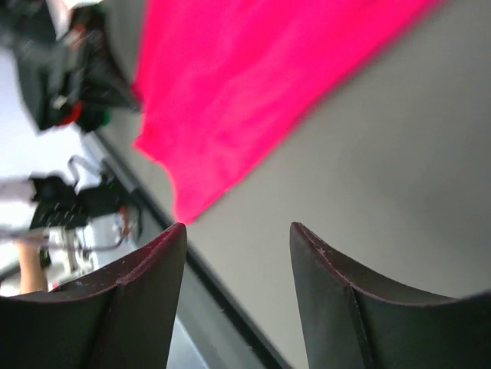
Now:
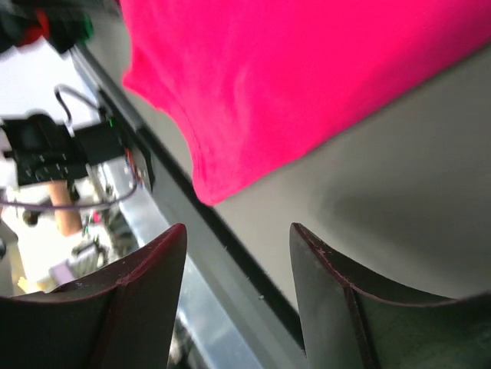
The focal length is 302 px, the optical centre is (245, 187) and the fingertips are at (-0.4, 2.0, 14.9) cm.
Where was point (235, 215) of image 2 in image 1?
[208, 242]
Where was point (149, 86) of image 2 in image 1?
[154, 145]
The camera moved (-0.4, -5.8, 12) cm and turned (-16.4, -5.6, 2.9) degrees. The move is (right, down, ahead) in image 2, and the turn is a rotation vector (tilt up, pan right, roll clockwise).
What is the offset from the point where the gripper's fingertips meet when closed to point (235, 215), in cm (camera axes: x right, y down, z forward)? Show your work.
In image 1: (208, 242)
Lens distortion: small
Without the rotation = (208, 242) rotated by (16.4, 5.6, -2.9) degrees = (239, 156)
Shift in y = 156 - 215 = -59 px
Pixels from centre = 156 - 187 = -31 px
Depth = (focal length × move down - pixels from centre × move ahead) / shift = (302 × (-5.8) - (-31) × 12) / (-59) = (-1751.6 - (-372)) / (-59) = -1379.6 / (-59) = 23.4 cm
Right of the camera = (x - centre x) × depth / focal length = (235 - 245) × 23.4 / 302 = -0.8 cm
Down from the camera = (y - centre y) × depth / focal length = (215 - 187) × 23.4 / 302 = 2.2 cm
From the fingertips = (right, down, depth) - fingertips = (-0.8, 2.2, 23.4) - (-0.4, 2.0, 14.9) = (-0.4, 0.2, 8.5) cm
Would closing now pinch that exact spot? no
